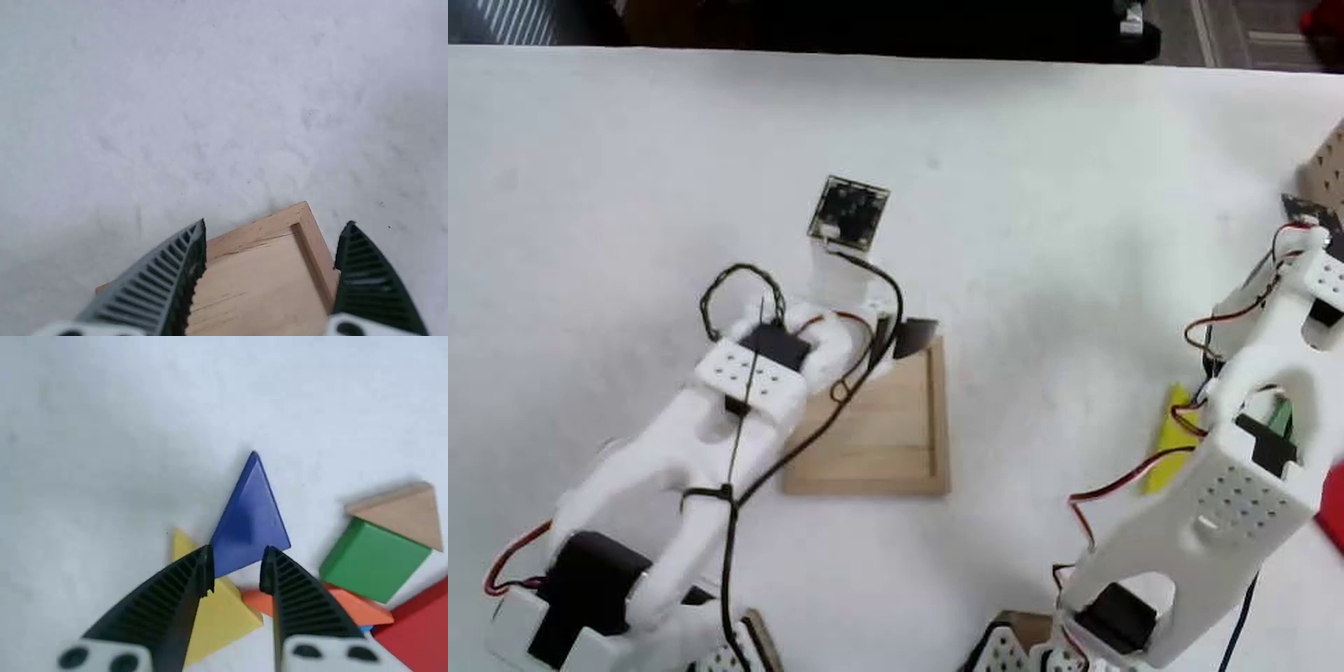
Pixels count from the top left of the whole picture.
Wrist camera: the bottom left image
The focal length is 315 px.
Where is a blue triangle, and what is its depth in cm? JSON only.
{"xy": [249, 515], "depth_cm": 14.4}
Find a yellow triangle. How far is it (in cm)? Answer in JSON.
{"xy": [218, 612], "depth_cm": 16.9}
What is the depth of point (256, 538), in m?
0.149
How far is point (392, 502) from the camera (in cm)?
13.5
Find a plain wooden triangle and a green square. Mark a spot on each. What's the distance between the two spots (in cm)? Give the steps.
Plain wooden triangle: at (403, 511), depth ≈ 13.6 cm
Green square: at (375, 560), depth ≈ 14.6 cm
Offset in the image plane ≈ 2.4 cm
Depth offset = 14.6 - 13.6 = 1.0 cm
Straight-line distance = √(offset in the image plane² + depth offset²) = √(2.4² + 1.0²) = 2.6 cm
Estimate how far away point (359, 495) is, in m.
0.140
